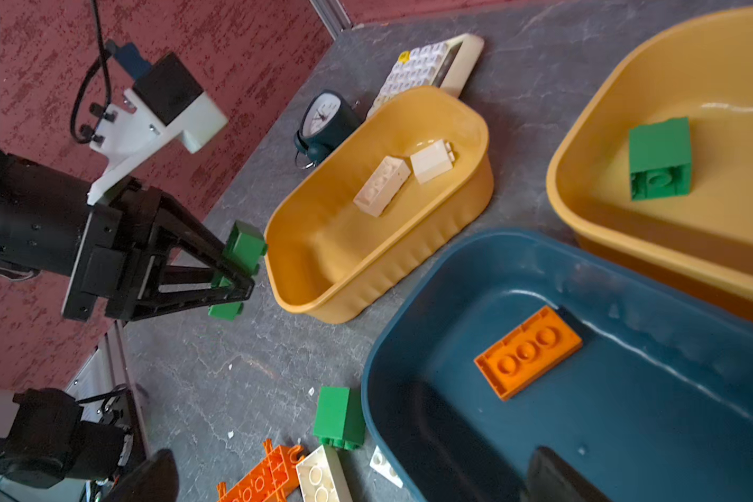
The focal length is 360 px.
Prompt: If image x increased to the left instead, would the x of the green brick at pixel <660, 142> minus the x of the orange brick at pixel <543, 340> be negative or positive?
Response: Negative

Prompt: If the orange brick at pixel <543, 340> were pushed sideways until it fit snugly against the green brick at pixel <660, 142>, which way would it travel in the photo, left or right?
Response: Right

